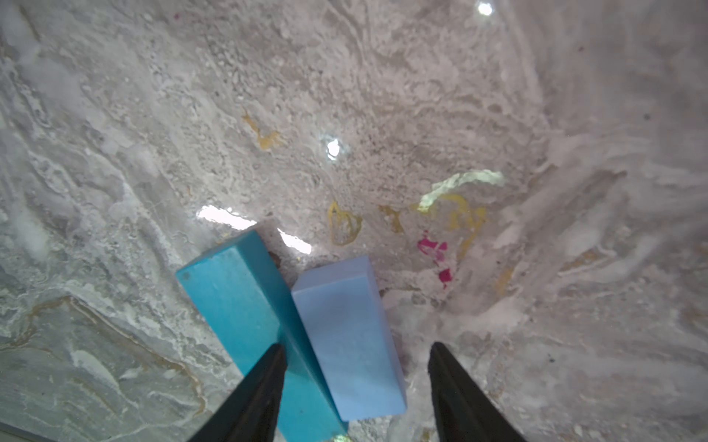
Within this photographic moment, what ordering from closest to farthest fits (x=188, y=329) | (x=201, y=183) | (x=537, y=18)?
(x=537, y=18)
(x=201, y=183)
(x=188, y=329)

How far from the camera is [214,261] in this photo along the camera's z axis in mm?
88

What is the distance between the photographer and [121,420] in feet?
0.46

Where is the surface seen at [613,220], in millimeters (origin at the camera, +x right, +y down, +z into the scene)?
(90, 1, 86)

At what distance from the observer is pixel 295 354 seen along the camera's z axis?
98 mm

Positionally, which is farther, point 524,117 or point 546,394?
point 546,394

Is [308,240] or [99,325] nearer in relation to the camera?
[308,240]

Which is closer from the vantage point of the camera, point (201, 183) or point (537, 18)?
point (537, 18)

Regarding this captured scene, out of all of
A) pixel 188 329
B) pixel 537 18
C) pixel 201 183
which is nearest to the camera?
pixel 537 18

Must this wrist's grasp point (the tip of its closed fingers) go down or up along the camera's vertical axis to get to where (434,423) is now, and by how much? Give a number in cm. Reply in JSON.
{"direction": "down", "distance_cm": 4.3}

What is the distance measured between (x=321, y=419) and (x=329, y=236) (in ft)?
0.25

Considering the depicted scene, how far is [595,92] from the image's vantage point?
7.6cm

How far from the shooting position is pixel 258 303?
0.09m

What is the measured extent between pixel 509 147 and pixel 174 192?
12.5 centimetres

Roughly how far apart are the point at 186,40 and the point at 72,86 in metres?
0.05

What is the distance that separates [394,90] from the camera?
0.08 meters

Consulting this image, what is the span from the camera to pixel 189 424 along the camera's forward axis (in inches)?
5.38

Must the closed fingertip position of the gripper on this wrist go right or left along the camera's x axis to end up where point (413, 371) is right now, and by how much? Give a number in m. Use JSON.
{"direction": "right", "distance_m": 0.026}

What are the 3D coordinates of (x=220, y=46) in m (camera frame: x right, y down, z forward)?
(-0.044, -0.052, 0.082)

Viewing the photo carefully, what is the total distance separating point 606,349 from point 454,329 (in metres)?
0.06

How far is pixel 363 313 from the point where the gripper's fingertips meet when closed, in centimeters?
1.9

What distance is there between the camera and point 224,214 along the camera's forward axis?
0.10 m

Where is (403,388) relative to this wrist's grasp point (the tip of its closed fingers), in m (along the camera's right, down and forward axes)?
(0.020, 0.017, 0.009)

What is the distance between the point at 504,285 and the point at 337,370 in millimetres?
72

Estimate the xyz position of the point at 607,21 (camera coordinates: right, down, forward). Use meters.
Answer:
(0.073, -0.052, 0.071)

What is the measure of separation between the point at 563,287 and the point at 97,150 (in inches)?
7.34

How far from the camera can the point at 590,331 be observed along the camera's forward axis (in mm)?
99
